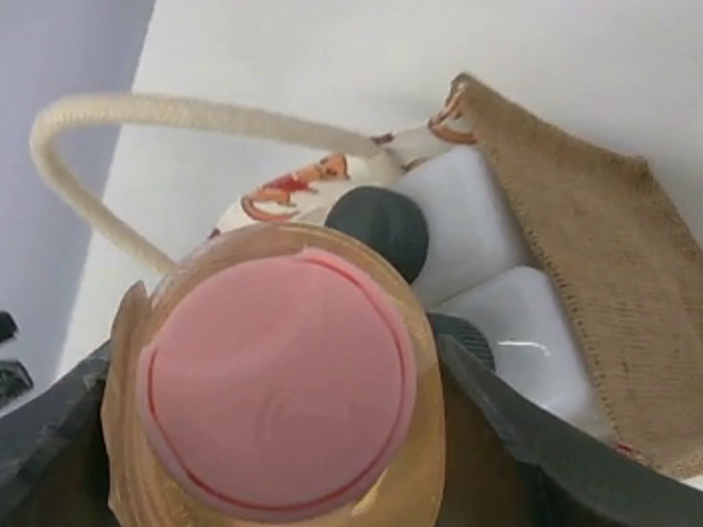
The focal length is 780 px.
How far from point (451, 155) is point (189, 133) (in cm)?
40.4

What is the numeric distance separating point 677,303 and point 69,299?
23.31 inches

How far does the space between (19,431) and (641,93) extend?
0.35 metres

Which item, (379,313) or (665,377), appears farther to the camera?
(665,377)

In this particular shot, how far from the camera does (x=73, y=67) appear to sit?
722 mm

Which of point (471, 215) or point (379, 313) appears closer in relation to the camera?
point (379, 313)

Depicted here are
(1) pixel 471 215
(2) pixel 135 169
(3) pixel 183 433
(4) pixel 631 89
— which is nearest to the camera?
(3) pixel 183 433

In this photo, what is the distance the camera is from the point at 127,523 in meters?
0.11

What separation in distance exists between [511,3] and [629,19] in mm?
70

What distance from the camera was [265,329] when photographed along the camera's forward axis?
100 mm

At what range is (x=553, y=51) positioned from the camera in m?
0.41

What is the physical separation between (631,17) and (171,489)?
36.1 centimetres

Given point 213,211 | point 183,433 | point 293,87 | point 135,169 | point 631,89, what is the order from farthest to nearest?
point 135,169
point 213,211
point 293,87
point 631,89
point 183,433

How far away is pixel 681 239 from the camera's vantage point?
1.129 feet

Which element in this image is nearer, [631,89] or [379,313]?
[379,313]

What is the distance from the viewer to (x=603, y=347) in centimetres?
23.1

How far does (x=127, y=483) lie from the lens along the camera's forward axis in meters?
0.11

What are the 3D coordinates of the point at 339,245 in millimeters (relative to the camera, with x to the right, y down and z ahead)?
(-2, -3, 114)

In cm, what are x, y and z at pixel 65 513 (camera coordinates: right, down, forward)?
(-3.5, 3.0, 9.2)

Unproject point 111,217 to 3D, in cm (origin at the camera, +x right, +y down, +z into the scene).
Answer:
(-9.7, -1.8, 30.6)

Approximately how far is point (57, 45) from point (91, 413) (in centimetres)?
68.5

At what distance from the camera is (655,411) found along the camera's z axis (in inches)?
9.25

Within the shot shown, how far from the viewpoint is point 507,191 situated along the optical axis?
0.24 m
